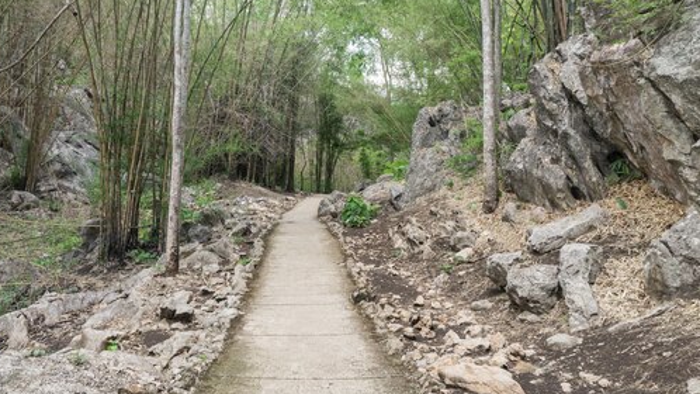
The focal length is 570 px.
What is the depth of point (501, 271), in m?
4.082
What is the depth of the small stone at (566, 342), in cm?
310.7
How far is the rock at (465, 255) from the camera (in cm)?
499.0
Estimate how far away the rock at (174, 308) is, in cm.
403.9
